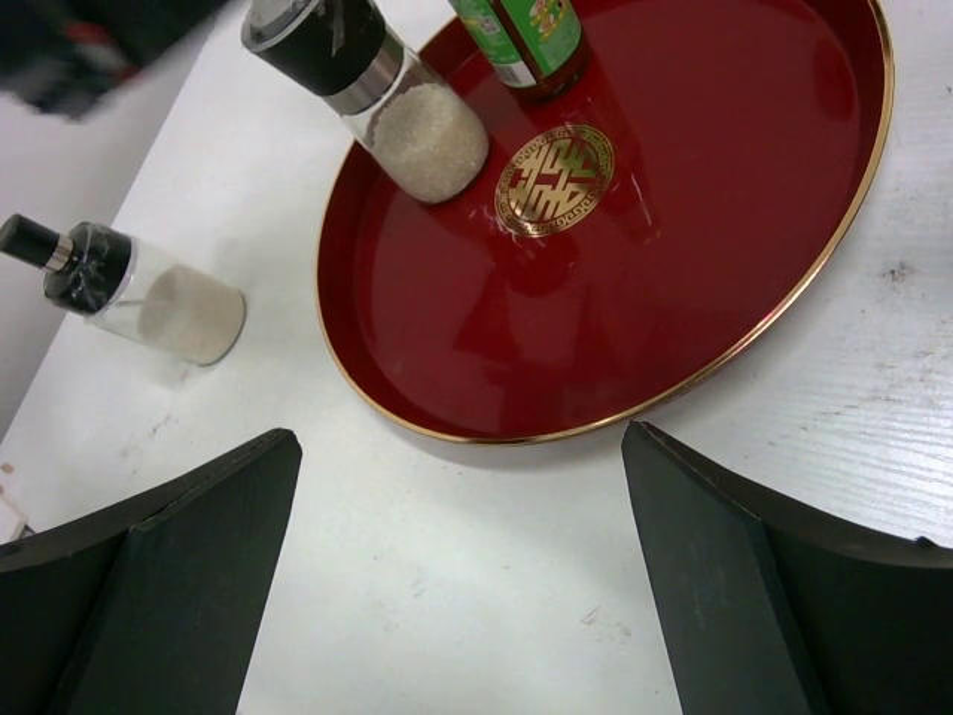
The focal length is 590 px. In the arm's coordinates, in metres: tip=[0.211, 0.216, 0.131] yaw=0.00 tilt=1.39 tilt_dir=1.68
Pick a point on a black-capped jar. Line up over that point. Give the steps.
Black-capped jar: at (134, 289)
Spot straight below the gripper: (620, 521)
Gap right in the picture ≈ -0.267 m
Gap up in the picture ≈ 0.163 m
Picture right, in the arm's axes = (cos(yaw), sin(yaw)) = (cos(0.00), sin(0.00)) = (1.000, 0.000)
Picture up, in the arm's axes = (-sin(yaw), cos(yaw)) = (0.000, 1.000)
Move = gap right · picture right + gap up · picture up = -0.267 · (1.000, 0.000) + 0.163 · (0.000, 1.000) = (-0.267, 0.163) m
New position = tip + move = (0.211, 0.216) + (-0.267, 0.163) = (-0.056, 0.379) m
Distance to move = √((-0.267)² + 0.163²) = 0.313 m
Lined up before the move (within 0.02 m)? 0.313 ≥ 0.02, so no
